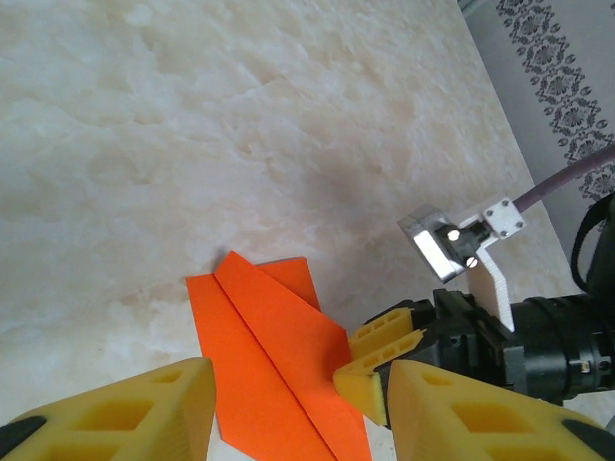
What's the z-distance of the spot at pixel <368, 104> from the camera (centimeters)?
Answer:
around 42.9 cm
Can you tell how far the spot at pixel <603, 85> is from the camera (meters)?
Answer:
around 0.617 m
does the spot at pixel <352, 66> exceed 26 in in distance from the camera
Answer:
nope
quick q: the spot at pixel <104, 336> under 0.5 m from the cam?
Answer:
yep
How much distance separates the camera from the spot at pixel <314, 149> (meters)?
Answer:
around 0.352 m
